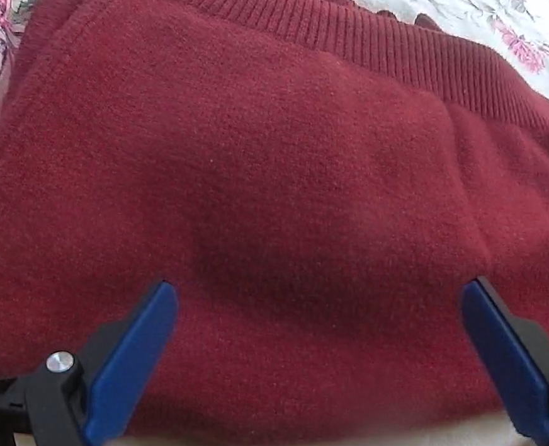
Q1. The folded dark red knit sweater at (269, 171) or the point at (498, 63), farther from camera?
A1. the point at (498, 63)

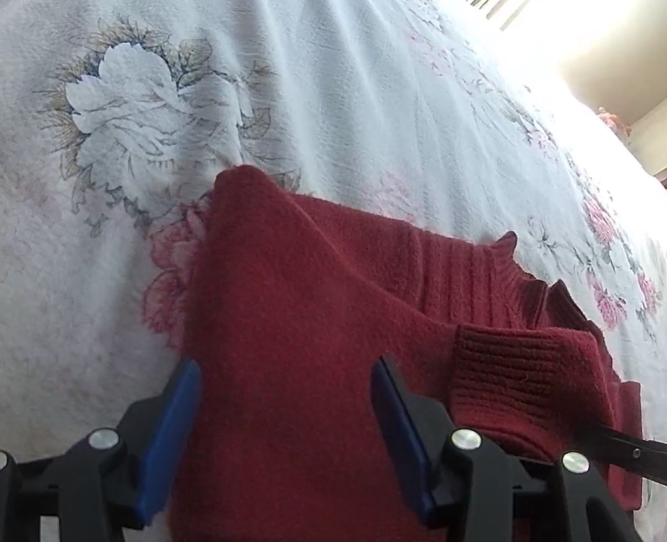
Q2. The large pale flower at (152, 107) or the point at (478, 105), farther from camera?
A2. the point at (478, 105)

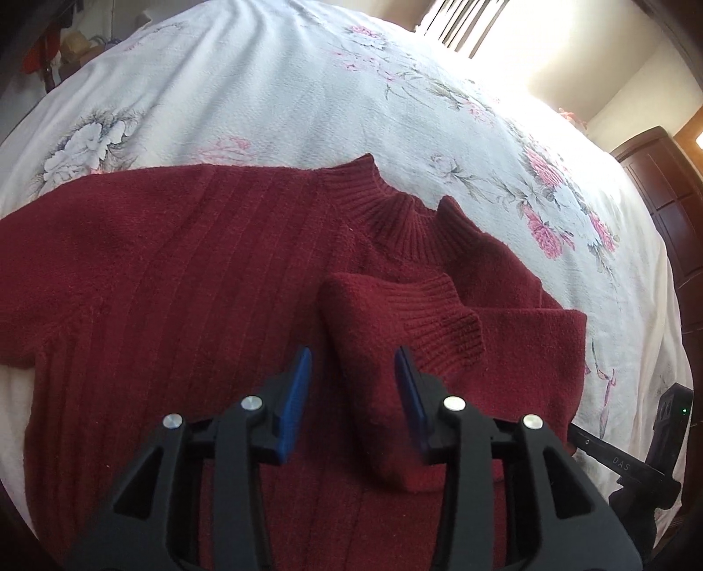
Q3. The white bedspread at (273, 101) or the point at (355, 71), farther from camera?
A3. the point at (355, 71)

